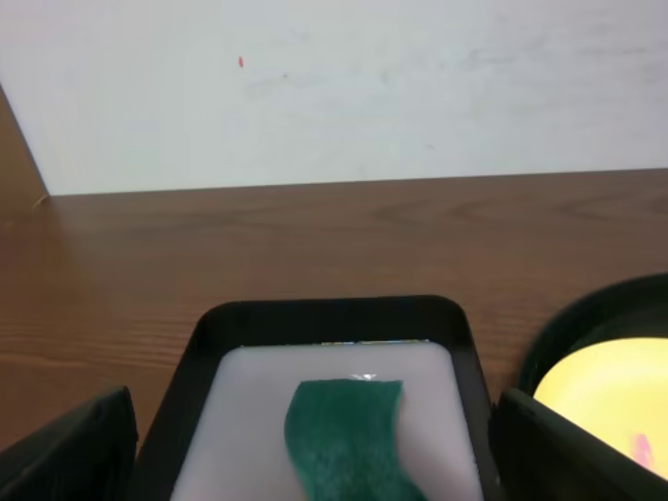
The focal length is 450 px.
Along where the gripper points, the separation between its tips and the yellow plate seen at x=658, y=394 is 136 mm.
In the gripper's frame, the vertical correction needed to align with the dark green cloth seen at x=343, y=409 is 122 mm down.
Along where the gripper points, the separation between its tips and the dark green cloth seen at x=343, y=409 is 121 mm.
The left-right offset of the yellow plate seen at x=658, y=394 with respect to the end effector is 210 mm right.
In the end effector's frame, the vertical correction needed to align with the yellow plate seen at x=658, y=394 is 125 mm down.
